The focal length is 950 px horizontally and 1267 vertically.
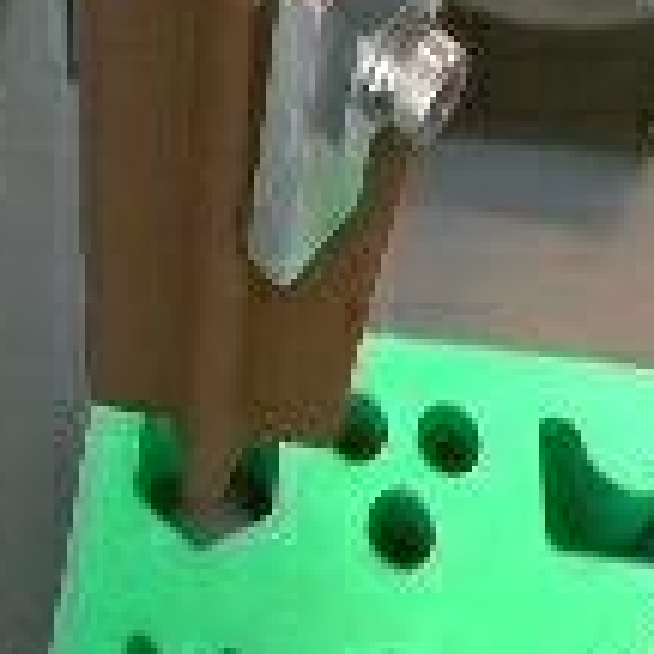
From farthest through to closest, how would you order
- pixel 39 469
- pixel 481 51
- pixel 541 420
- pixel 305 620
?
pixel 481 51
pixel 39 469
pixel 541 420
pixel 305 620

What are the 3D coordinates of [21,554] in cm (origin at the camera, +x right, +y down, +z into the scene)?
(-12.0, 6.7, 36.0)

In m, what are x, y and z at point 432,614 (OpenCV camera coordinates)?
(0.032, 0.068, 0.314)

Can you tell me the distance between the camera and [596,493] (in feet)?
1.145

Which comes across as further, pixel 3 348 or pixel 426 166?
pixel 426 166

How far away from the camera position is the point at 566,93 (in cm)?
44.8

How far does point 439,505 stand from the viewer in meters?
0.331

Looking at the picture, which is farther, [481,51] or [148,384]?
[481,51]

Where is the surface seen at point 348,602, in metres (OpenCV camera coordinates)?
(0.006, 0.066, 0.313)

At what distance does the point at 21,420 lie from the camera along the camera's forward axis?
0.384 metres

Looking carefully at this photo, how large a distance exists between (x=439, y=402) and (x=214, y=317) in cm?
19.1

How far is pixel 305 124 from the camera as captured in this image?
130 millimetres

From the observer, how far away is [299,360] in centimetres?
18.5

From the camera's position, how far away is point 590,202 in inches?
18.04

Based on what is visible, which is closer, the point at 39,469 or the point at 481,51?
the point at 39,469

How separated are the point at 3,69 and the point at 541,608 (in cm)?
32.2

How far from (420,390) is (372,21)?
24.0 centimetres

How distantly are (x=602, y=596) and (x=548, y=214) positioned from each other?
16.5 cm

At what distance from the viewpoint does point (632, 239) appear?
45.1cm

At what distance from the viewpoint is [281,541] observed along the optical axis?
31.9cm

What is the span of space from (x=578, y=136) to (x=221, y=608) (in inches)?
10.03

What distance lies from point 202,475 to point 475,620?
152mm

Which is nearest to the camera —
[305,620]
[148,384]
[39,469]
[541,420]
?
[148,384]
